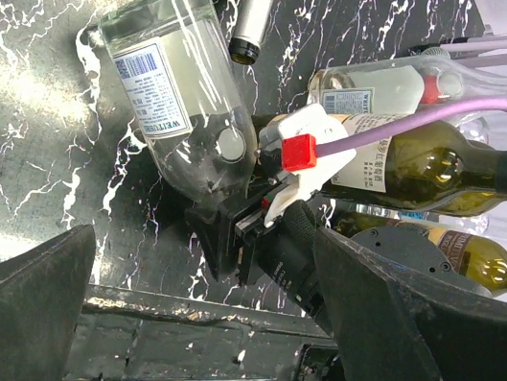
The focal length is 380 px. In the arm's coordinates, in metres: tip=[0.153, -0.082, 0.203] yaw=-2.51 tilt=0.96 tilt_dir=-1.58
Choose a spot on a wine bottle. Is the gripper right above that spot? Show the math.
Wine bottle: pixel (476, 257)
Where the gripper would land: (48, 184)
Offset right in the image ≈ 0.394 m
Offset up in the image ≈ -0.096 m
Image right, in the arm's axes = (cos(yaw), sin(yaw)) = (cos(-2.51), sin(-2.51)) = (-0.807, -0.590)
Image up, in the arm's axes = (-sin(yaw), cos(yaw)) = (0.590, -0.807)
Move = offset right × image right + offset up × image up = 0.394 × (-0.807, -0.590) + (-0.096) × (0.590, -0.807) = (-0.375, -0.155) m
Target = tip + move = (0.153, -0.082) + (-0.375, -0.155) = (-0.222, -0.237) m
Length of the move = √((-0.375)² + (-0.155)²) = 0.406 m
Lined up (within 0.02 m)? 0.406 ≥ 0.02, so no
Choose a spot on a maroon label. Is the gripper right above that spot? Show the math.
Maroon label: pixel (452, 243)
Where the gripper would land: (48, 184)
Offset right in the image ≈ 0.396 m
Offset up in the image ≈ -0.085 m
Image right, in the arm's axes = (cos(yaw), sin(yaw)) = (cos(-2.51), sin(-2.51)) = (-0.807, -0.590)
Image up, in the arm's axes = (-sin(yaw), cos(yaw)) = (0.590, -0.807)
Move = offset right × image right + offset up × image up = 0.396 × (-0.807, -0.590) + (-0.085) × (0.590, -0.807) = (-0.370, -0.165) m
Target = tip + move = (0.153, -0.082) + (-0.370, -0.165) = (-0.217, -0.247) m
Length of the move = √((-0.370)² + (-0.165)²) = 0.405 m
Lined up (within 0.02 m)? 0.405 ≥ 0.02, so no
